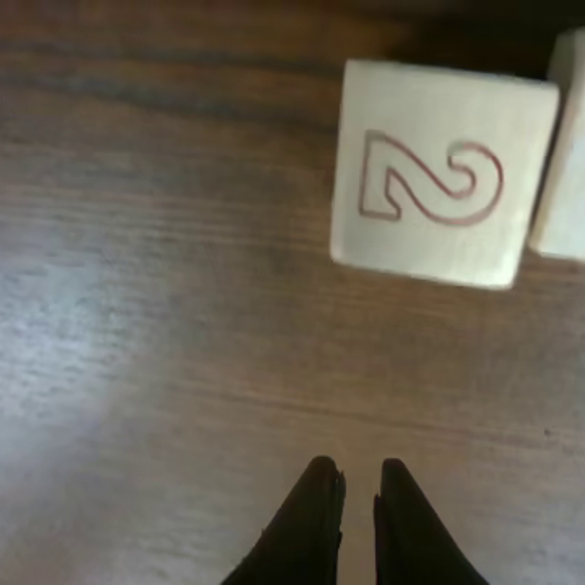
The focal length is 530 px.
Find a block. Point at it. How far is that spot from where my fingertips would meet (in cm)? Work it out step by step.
Where the fingertips would meet: at (353, 484), depth ~ 9.5 cm
Block: at (444, 135), depth ~ 7.4 cm
Forward = object depth - fingertip depth = 7.4 - 9.5 = -2.1 cm
Right of the fingertips ~ 1.3 cm
Down from the fingertips ~ -5.7 cm
Distance = sqrt(forward**2 + right**2 + down**2) = sqrt((-2.1)**2 + 1.3**2 + (-5.7)**2) = 6.2 cm
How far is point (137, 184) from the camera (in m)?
0.120
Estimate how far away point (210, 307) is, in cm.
12.9
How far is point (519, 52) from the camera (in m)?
0.095
